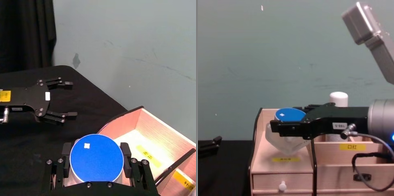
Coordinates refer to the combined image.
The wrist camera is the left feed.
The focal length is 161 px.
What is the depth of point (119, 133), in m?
0.307
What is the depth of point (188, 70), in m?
0.350
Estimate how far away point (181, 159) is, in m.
0.220
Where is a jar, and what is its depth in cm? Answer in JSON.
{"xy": [96, 157], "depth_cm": 13.8}
